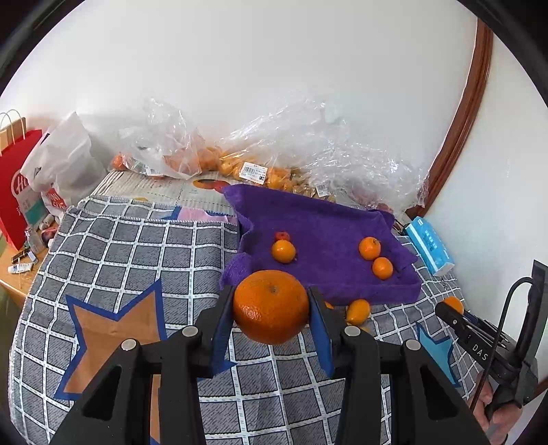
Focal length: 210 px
Input: How far away does the checked cloth located at (x=137, y=246) sit from the point where this was shot in centimetres?
Output: ~24.3 centimetres
Input: Report the depth value at pixel (x=412, y=173). (in centimetres)
Output: ~37.2 centimetres
Input: I need the depth offset of pixel (x=366, y=175) relative to pixel (x=366, y=253), please. (in centimetres)
Output: ~7.7 centimetres
Input: How far away from the viewer does pixel (x=283, y=133) sit in centimetres?
Output: ~41.8 centimetres
Input: Is distance camera to pixel (x=222, y=163) smaller than 90 centimetres?
Output: Yes
Input: How long would a straight line from pixel (x=366, y=253) to the checked cloth located at (x=137, y=246) be in centimetres?
Output: ~36.7 centimetres
Input: Pixel (x=222, y=163) to pixel (x=250, y=242), how far in centimetres?
Output: ~24.1 centimetres
